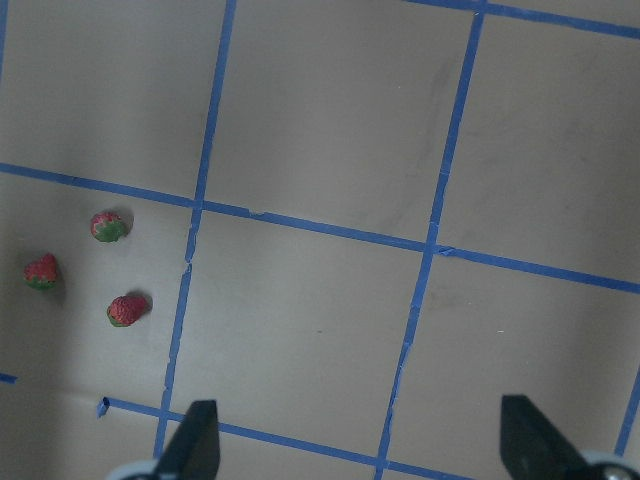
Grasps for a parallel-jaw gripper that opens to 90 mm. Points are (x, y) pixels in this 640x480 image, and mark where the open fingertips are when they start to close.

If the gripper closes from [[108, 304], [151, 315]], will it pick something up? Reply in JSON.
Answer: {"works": true}

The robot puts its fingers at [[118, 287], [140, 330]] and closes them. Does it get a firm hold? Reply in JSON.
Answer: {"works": true}

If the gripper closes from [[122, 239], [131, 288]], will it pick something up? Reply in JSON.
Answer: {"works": false, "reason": "finger_hits_object"}

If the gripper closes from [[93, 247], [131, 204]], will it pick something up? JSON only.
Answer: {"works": true}

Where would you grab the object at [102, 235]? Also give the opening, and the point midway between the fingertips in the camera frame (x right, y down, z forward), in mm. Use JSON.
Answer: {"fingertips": [[109, 202], [116, 251]], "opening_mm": 52, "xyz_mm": [-220, -16, 490]}

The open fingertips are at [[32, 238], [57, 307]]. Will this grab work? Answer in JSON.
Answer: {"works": true}

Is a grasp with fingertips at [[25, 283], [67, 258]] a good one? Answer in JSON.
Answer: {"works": true}

